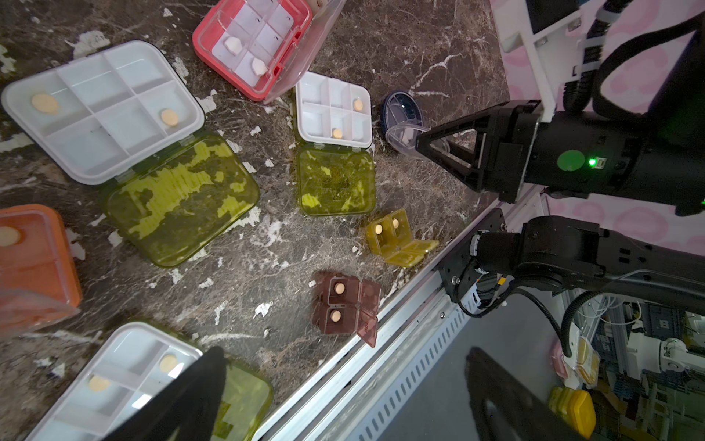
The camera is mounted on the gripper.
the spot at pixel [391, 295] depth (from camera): 32.9 centimetres
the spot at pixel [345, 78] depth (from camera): 29.3 centimetres
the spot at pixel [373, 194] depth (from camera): 31.1 centimetres
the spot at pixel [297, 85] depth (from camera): 24.5 centimetres
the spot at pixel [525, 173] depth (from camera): 19.8 centimetres
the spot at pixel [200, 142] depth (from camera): 21.1 centimetres
